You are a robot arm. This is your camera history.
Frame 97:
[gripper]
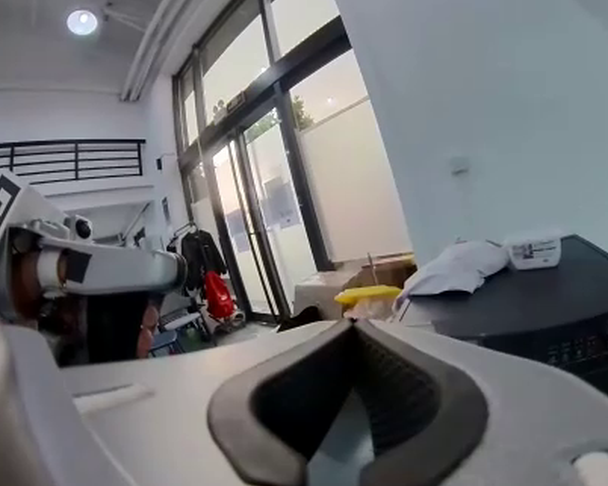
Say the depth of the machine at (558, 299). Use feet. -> approx. 1.0 feet
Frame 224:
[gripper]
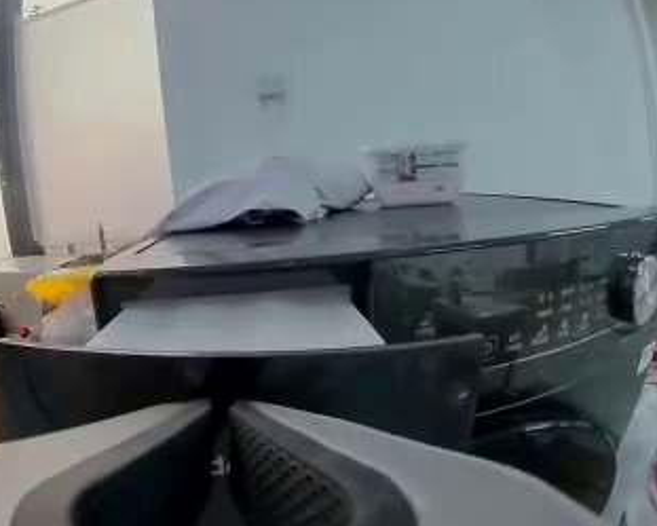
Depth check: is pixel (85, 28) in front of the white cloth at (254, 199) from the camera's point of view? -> no
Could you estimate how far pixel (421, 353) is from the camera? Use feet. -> approx. 0.4 feet
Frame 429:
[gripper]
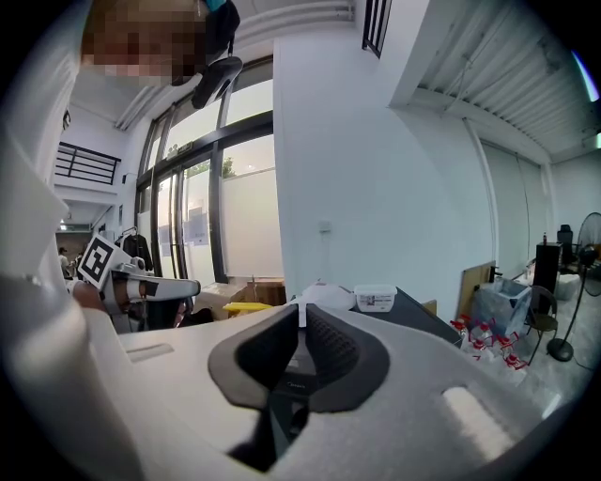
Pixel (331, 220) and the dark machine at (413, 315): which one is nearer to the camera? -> the dark machine at (413, 315)
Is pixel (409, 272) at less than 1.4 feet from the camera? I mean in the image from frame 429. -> no
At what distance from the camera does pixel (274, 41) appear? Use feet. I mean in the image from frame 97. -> approx. 6.2 feet
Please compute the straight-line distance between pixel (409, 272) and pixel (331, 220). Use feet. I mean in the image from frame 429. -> approx. 2.6 feet
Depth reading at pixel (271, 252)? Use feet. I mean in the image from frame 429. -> approx. 5.0 feet
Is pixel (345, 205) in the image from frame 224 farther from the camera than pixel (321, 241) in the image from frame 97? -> no
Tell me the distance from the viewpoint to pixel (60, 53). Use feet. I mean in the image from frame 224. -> approx. 3.3 feet
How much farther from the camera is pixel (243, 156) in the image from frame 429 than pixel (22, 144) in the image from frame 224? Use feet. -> 1.8 feet
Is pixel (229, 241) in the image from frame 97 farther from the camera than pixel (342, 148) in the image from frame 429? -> yes
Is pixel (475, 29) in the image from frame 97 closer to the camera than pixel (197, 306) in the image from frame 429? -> yes
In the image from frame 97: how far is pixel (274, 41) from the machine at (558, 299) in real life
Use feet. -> approx. 9.4 feet
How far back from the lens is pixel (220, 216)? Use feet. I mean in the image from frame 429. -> approx. 5.4 feet
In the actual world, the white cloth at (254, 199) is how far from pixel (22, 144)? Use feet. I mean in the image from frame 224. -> approx. 5.3 feet
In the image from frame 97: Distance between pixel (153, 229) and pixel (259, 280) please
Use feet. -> approx. 10.9 feet
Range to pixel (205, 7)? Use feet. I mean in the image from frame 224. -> approx. 2.8 feet
